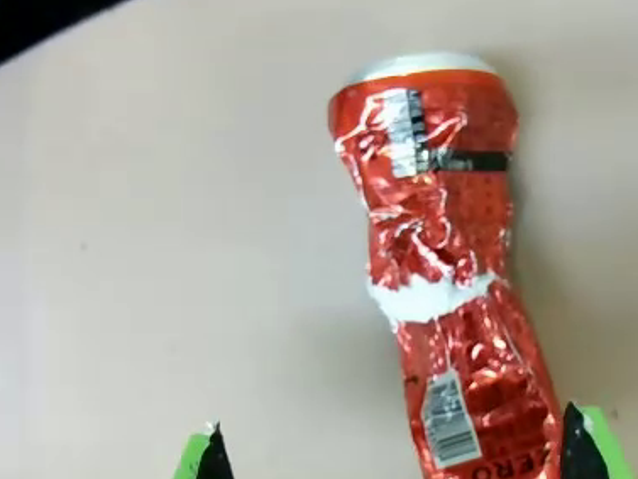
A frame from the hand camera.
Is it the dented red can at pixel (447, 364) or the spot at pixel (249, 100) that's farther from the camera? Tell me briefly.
Farther: the spot at pixel (249, 100)
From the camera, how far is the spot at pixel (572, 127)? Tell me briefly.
It's roughly 6.9 inches from the lens.
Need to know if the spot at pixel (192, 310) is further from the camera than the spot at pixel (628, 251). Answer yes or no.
yes
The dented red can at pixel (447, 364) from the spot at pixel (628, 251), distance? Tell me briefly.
They're about 2.8 inches apart.
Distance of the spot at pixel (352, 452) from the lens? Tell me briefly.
8.4 inches from the camera.
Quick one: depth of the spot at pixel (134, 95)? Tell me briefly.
Depth: 9.3 inches.
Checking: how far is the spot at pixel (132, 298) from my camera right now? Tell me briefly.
The spot at pixel (132, 298) sits about 9.6 inches away.
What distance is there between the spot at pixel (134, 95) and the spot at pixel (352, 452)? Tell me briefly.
I'd say 6.4 inches.
